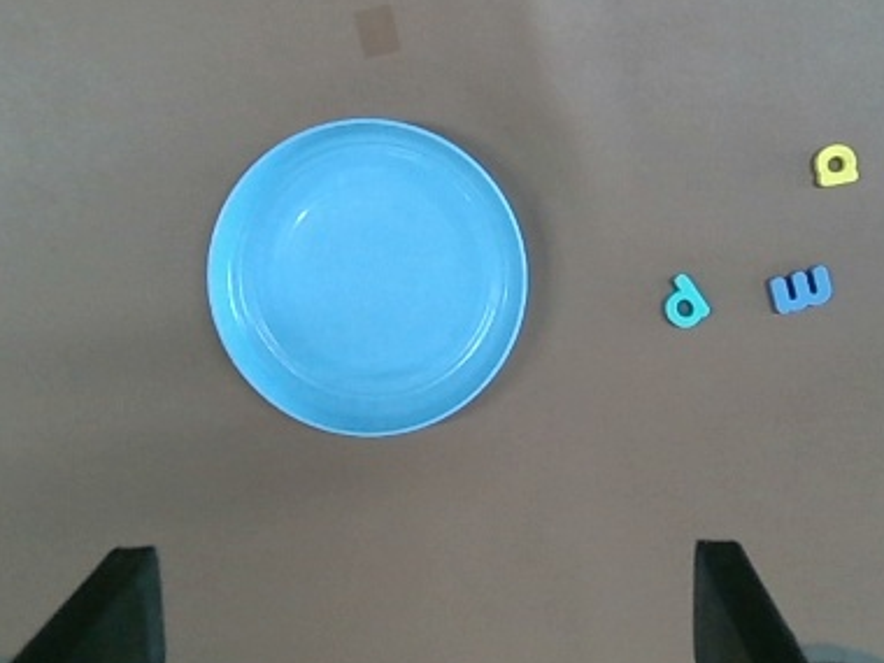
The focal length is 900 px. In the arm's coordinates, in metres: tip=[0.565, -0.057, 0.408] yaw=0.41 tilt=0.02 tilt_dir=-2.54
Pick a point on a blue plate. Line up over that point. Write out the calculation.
Blue plate: at (368, 277)
Spot straight below the gripper: (488, 258)
Offset right in the picture ≈ -0.076 m
Offset up in the picture ≈ -0.012 m
Picture right, in the arm's axes = (cos(yaw), sin(yaw)) = (cos(0.41), sin(0.41)) = (0.917, 0.399)
Picture up, in the arm's axes = (-sin(yaw), cos(yaw)) = (-0.399, 0.917)
Move = offset right × picture right + offset up × picture up = -0.076 × (0.917, 0.399) + (-0.012) × (-0.399, 0.917) = (-0.065, -0.041) m
Goal = tip + move = (0.565, -0.057) + (-0.065, -0.041) = (0.500, -0.098) m
Distance to move = √((-0.065)² + (-0.041)²) = 0.077 m
Lined up to begin with (within 0.02 m)? 0.077 ≥ 0.02, so no
